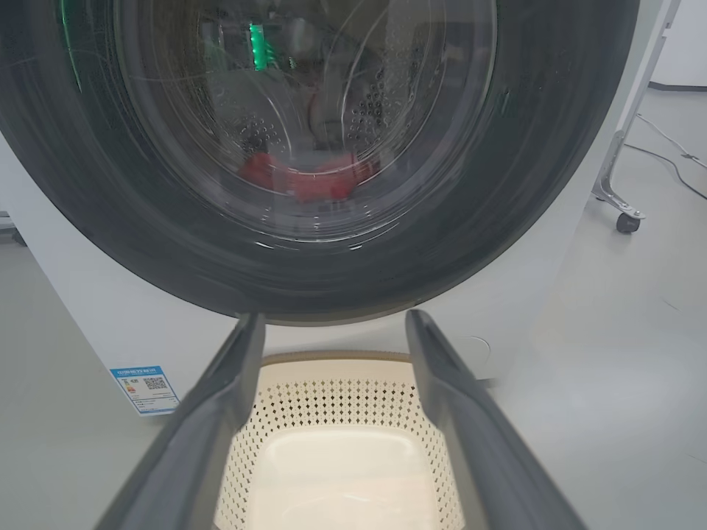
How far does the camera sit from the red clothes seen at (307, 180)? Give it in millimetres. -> Looks like 392 millimetres.
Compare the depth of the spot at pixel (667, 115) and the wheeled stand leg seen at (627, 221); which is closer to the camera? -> It looks like the wheeled stand leg seen at (627, 221) is nearer.
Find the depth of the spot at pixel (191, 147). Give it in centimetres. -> The camera is 31.9 centimetres from the spot at pixel (191, 147).
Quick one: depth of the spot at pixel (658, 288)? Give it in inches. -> Depth: 30.6 inches.
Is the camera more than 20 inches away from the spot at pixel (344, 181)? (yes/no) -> No
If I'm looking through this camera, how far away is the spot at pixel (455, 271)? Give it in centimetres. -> Roughly 35.3 centimetres from the viewpoint.
